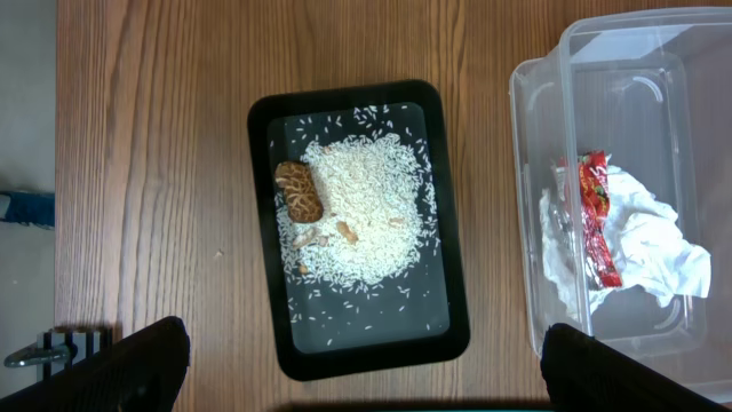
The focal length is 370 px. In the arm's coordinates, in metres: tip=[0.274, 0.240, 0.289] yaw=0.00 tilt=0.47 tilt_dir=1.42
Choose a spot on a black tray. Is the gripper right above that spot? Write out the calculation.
Black tray: pixel (418, 333)
Spot straight below the gripper: (345, 241)
Gap right in the image ≈ 0.078 m
Gap up in the image ≈ -0.098 m
Image right, in the arm's axes = (cos(yaw), sin(yaw)) = (cos(0.00), sin(0.00)) = (1.000, 0.000)
Image up, in the arm's axes = (-sin(yaw), cos(yaw)) = (0.000, 1.000)
Move = gap right × image right + gap up × image up = 0.078 × (1.000, 0.000) + (-0.098) × (0.000, 1.000) = (0.078, -0.098) m
New position = tip + move = (0.274, 0.240) + (0.078, -0.098) = (0.352, 0.142) m
Distance to move = √(0.078² + (-0.098)²) = 0.125 m
Lined up (within 0.02 m)? 0.125 ≥ 0.02, so no
